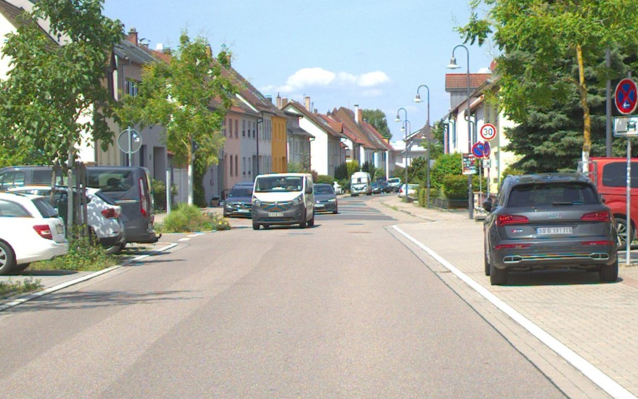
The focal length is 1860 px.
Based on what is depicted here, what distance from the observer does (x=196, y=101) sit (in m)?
64.6

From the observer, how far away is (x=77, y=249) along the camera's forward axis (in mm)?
32519

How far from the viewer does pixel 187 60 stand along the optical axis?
2603 inches

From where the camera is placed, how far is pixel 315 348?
17401 mm

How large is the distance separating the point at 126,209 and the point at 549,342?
863 inches

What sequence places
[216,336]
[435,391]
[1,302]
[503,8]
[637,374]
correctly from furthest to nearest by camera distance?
[503,8], [1,302], [216,336], [637,374], [435,391]

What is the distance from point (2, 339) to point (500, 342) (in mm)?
5089

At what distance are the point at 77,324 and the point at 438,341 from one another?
15.1 ft

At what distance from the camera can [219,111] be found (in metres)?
66.4

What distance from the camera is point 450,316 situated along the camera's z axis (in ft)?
70.8

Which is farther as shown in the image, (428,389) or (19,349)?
(19,349)

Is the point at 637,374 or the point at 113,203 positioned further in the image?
the point at 113,203

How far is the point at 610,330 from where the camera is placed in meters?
19.1

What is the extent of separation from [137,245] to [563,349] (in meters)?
26.7

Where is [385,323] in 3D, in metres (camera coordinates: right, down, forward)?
(0.73, 1.34, 20.32)

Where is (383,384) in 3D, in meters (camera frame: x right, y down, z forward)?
(0.49, 1.41, 14.27)

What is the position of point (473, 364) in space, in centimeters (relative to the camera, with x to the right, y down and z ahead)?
(132, 140, 1585)

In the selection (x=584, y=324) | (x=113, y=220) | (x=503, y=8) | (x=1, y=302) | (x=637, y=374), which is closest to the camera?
(x=637, y=374)

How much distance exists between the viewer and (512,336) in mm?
18705

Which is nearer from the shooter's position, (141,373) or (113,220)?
(141,373)

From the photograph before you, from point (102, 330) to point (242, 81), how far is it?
4614cm

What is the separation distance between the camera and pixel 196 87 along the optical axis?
216 ft

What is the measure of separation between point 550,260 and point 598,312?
480cm
